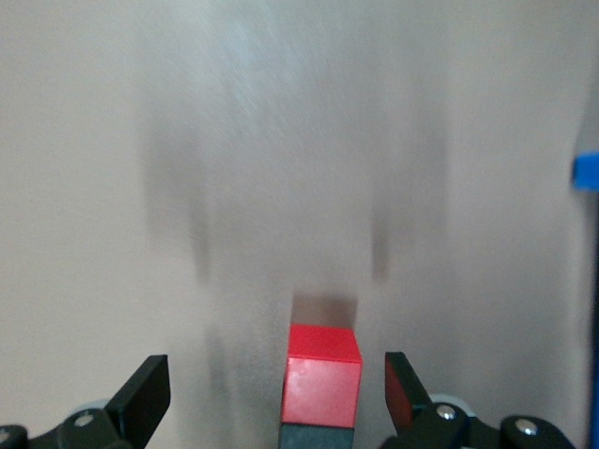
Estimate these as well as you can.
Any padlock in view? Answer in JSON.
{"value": false}
How far is the point at (149,358) from me, looking through this camera (centimetres)? A rough figure will do. Answer in JSON.
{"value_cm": 14}
Measure the point at (151,36) to the point at (47,245), straight line. Measure in centimetres. A rough figure will do. Answer in JSON.
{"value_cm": 12}
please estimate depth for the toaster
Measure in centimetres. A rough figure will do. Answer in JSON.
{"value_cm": null}
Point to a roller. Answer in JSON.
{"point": null}
